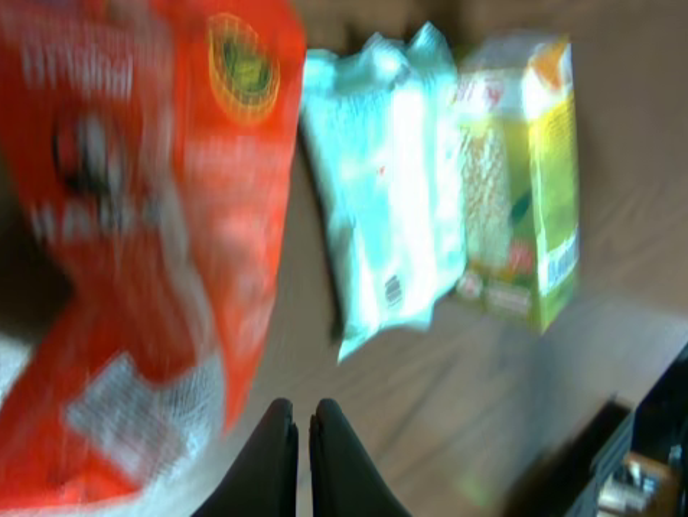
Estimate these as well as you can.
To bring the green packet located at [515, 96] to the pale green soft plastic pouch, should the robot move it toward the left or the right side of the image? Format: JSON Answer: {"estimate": "left"}
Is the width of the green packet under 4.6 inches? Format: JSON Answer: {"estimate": true}
